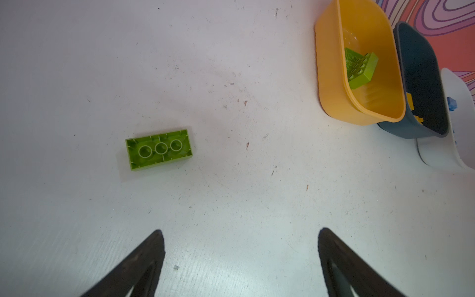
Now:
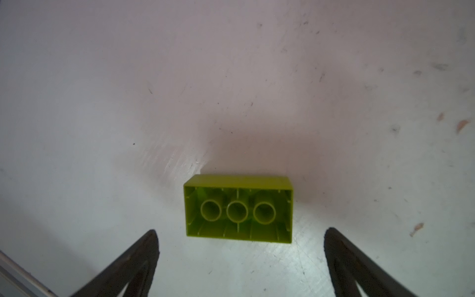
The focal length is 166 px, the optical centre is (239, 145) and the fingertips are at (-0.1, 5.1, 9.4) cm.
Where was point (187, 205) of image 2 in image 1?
[129, 152]
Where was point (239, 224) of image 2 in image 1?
[163, 155]
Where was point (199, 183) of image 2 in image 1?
[135, 137]
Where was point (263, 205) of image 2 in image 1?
[174, 141]
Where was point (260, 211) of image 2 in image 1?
[173, 145]
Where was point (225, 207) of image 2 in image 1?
[153, 147]
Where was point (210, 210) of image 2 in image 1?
[144, 152]
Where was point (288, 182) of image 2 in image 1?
[185, 130]
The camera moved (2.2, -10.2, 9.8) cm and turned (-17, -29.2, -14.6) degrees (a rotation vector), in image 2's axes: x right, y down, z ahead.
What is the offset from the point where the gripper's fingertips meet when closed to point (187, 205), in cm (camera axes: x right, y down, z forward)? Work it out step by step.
Same point in image 1: (129, 152)
Lens distortion: small
With the camera's turn undone = (129, 152) rotated by (17, 29.2, 14.6) degrees = (231, 89)
Parallax in y = 89 - 205 = -116 px
Pixels from centre = 89 - 145 = -56 px
Depth = (focal length * move down - pixels from centre * move ahead) / parallax = (166 * (-10.2) - (-56) * 9.8) / (-116) = (-1693.2 - (-548.8)) / (-116) = -1144.4 / (-116) = 9.9 cm
Right of the camera ≈ -3.1 cm
Down from the camera ≈ 3.3 cm
From the fingertips = (right, down, depth) - fingertips = (-3.1, 3.3, 9.9) - (-0.1, 5.1, 9.4) = (-3.0, -1.8, 0.5) cm
Between the fingers? maybe
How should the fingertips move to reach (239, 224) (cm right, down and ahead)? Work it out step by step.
Same point in image 1: (163, 155)
Lens distortion: small
With the camera's turn undone = (163, 155) rotated by (17, 29.2, 14.6) degrees = (257, 98)
Parallax in y = 98 - 224 = -126 px
Pixels from centre = 98 - 145 = -47 px
Depth = (focal length * move down - pixels from centre * move ahead) / parallax = (166 * (-10.2) - (-47) * 9.8) / (-126) = (-1693.2 - (-460.6)) / (-126) = -1232.6 / (-126) = 9.8 cm
Right of the camera ≈ 0.0 cm
Down from the camera ≈ 4.3 cm
From the fingertips = (right, down, depth) - fingertips = (0.0, 4.3, 9.8) - (-0.1, 5.1, 9.4) = (0.1, -0.8, 0.4) cm
Between the fingers? maybe
